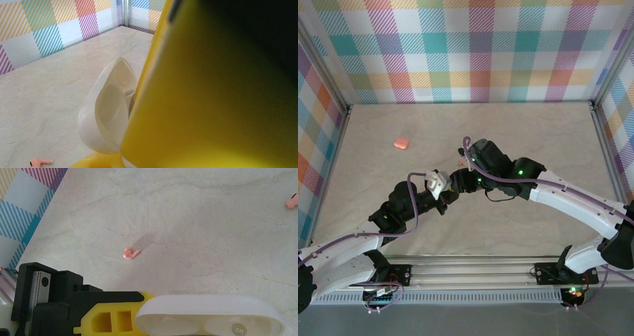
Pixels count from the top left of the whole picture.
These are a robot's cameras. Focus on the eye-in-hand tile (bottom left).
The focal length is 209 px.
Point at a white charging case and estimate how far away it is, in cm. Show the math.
Location: (209, 323)
Endpoints: (150, 335), (282, 321)
Apparent span = √((282 − 150)² + (335 − 321)²) = 133 px
Real span ≈ 5.5 cm
Depth = focal length × real span ÷ apparent span = 209 × 5.5 ÷ 133 = 8.6 cm
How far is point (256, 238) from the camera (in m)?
0.30
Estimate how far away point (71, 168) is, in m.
0.53
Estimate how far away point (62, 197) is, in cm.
52.6
